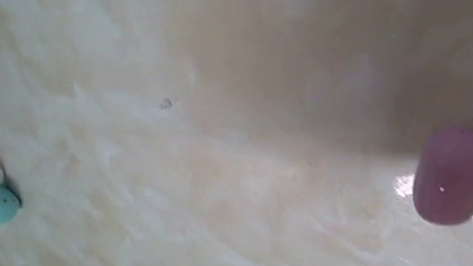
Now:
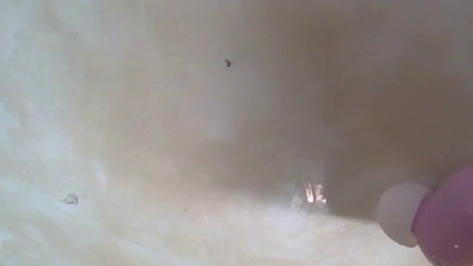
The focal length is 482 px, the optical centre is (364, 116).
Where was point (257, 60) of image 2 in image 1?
out of view
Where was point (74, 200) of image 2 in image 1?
[168, 104]
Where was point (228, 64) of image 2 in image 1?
out of view
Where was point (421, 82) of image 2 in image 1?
out of view
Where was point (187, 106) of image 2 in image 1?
out of view
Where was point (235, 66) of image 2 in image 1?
out of view
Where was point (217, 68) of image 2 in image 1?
out of view
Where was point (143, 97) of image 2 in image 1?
out of view
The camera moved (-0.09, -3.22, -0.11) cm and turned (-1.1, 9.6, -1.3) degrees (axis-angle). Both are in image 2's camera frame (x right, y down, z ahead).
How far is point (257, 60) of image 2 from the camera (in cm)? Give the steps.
In image 1: out of view, so can't triangulate
Depth: about 10.2 cm
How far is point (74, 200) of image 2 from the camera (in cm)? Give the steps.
In image 1: (168, 104)
Lens distortion: small
Without the rotation = (168, 104) rotated by (1.1, -9.6, 1.3) degrees = (66, 87)
Disparity in y = 87 - 200 = -113 px
Pixels from centre = 87 - 116 = -29 px
Depth = (focal length * move down - pixels from centre * move ahead) / disparity = (482 * (-3.22) - (-29) * (-0.11)) / (-113) = (-1552.04 - 3.19) / (-113) = -1555.23 / (-113) = 13.8 cm
